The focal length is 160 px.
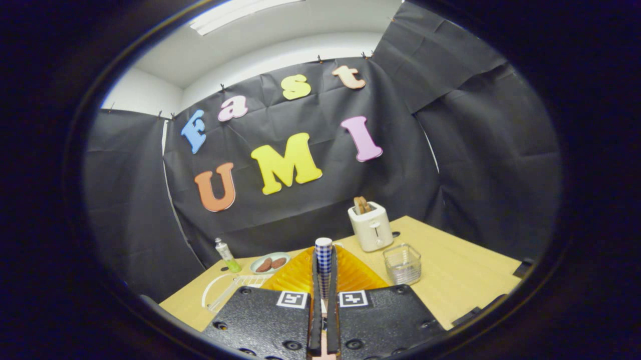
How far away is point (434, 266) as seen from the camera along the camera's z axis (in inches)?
11.35

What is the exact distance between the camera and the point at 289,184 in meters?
0.844

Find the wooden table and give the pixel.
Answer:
[461,279]

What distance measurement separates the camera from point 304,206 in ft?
2.774

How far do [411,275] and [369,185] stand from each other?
2.117 ft

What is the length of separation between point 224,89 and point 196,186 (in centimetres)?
83.3

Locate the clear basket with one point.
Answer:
(402, 264)

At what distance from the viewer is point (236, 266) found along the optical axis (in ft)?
1.865

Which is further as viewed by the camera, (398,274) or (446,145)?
(446,145)

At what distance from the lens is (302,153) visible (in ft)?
2.778

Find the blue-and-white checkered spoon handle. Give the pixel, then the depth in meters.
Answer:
[323,255], 0.111 meters

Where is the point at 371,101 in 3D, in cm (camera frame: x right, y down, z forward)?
(29.0, -58.9, 84.7)

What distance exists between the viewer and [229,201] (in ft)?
2.705

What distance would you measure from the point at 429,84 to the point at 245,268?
1.461m

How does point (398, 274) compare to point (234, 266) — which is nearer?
point (398, 274)

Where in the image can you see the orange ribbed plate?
(300,273)

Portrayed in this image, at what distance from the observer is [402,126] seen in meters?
0.843

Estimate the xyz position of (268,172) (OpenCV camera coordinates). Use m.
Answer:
(-0.306, -0.072, 0.836)

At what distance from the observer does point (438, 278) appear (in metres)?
0.237

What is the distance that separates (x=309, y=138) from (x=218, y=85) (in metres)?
1.015

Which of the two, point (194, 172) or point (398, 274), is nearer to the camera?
point (398, 274)
